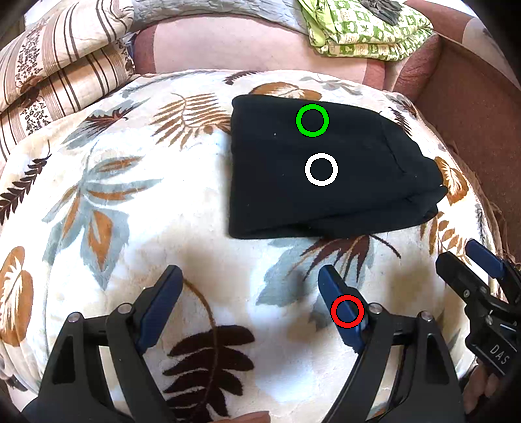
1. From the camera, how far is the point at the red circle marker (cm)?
7.5 cm.
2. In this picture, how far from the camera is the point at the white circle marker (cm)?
13.7 cm.
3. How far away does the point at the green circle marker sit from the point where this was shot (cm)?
16.3 cm.
